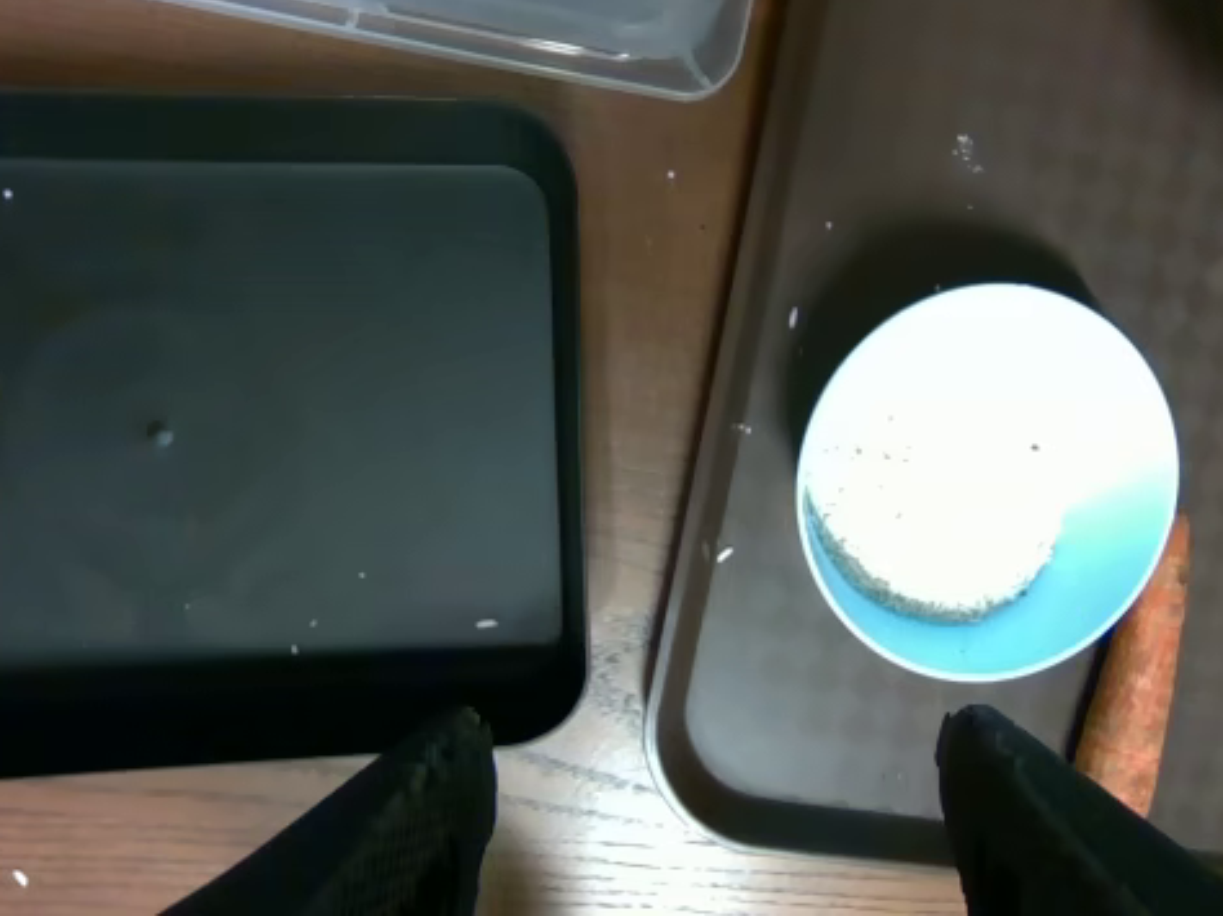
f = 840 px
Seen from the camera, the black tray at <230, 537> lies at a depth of 26.9cm.
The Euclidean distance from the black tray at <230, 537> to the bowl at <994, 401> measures 25.6cm.
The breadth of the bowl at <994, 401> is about 11.7cm.
